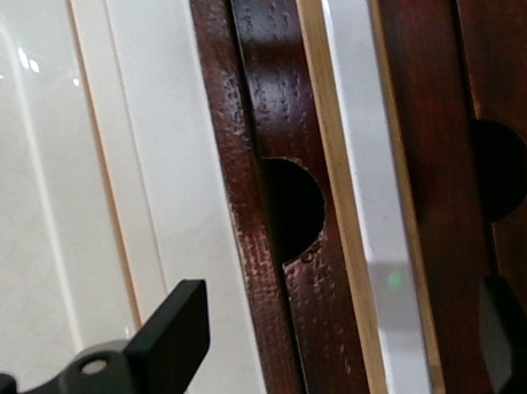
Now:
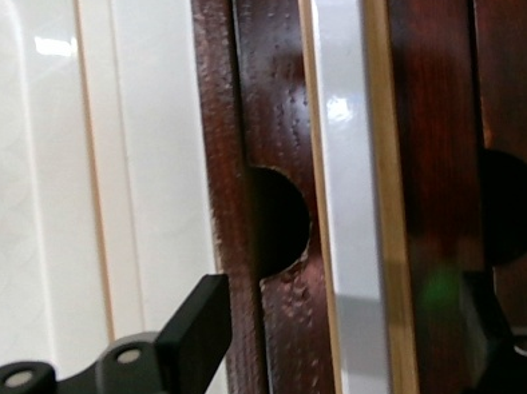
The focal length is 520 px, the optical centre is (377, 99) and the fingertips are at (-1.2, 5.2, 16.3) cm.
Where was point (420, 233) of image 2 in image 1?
[425, 201]
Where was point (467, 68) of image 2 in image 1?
[453, 49]
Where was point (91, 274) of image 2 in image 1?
[114, 281]
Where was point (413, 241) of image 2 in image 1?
[420, 208]
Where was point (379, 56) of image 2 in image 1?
[379, 46]
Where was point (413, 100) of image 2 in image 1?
[408, 82]
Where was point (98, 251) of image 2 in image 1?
[119, 258]
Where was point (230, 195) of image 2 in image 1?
[247, 188]
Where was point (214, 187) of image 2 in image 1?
[231, 183]
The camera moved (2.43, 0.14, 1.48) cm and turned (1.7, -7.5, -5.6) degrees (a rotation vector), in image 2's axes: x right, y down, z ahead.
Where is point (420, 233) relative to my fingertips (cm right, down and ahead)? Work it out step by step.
Same point in image 1: (425, 201)
Lens distortion: small
With the camera's turn undone = (425, 201) rotated by (-1.7, 7.5, 5.6) degrees = (484, 227)
Shift in x = 484 − 420 = 64 px
Pixels from centre = 484 − 377 = 107 px
Depth = (focal length × move right − pixels from centre × move ahead) ÷ shift = (520 × 2.43 − 107 × 1.48) ÷ 64 = (1263.6 − 158.36) ÷ 64 = 1105.24 ÷ 64 = 17.3 cm
Right of the camera = (x − centre x) × depth ÷ focal length = (420 − 377) × 17.3 ÷ 520 = 1.4 cm
Down from the camera = (y − centre y) × depth ÷ focal length = (233 − 99) × 17.3 ÷ 520 = 4.5 cm
From the fingertips = (right, down, depth) − fingertips = (1.4, 4.5, 17.3) − (-1.2, 5.2, 16.3) = (2.6, -0.7, 1.0) cm
If I closed now, would that point be between the fingertips? maybe
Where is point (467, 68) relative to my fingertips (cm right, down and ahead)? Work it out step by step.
Same point in image 1: (453, 49)
Lens distortion: small
With the camera's turn undone = (453, 49) rotated by (-1.7, 7.5, 5.6) degrees = (528, 75)
Shift in x = 528 − 467 = 61 px
Pixels from centre = 528 − 377 = 151 px
Depth = (focal length × move right − pixels from centre × move ahead) ÷ shift = (520 × 2.43 − 151 × 1.48) ÷ 61 = (1263.6 − 223.48) ÷ 61 = 1040.12 ÷ 61 = 17.1 cm
Right of the camera = (x − centre x) × depth ÷ focal length = (467 − 377) × 17.1 ÷ 520 = 3.0 cm
Down from the camera = (y − centre y) × depth ÷ focal length = (68 − 99) × 17.1 ÷ 520 = -1.0 cm
From the fingertips = (right, down, depth) − fingertips = (3.0, -1.0, 17.1) − (-1.2, 5.2, 16.3) = (4.2, -6.2, 0.8) cm
If I closed now, would that point be between the fingertips? no
